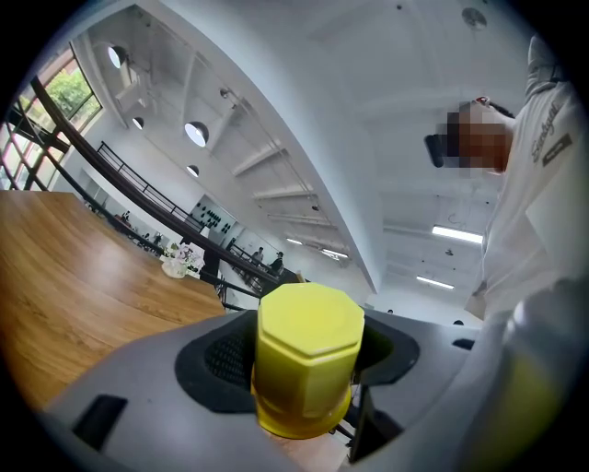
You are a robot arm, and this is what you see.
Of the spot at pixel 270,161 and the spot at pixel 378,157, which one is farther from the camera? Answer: the spot at pixel 270,161
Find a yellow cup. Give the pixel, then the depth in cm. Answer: 307,355, 6 cm
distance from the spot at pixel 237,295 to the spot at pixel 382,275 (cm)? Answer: 521 cm
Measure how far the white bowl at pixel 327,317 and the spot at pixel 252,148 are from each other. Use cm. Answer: I can't spot any white bowl.
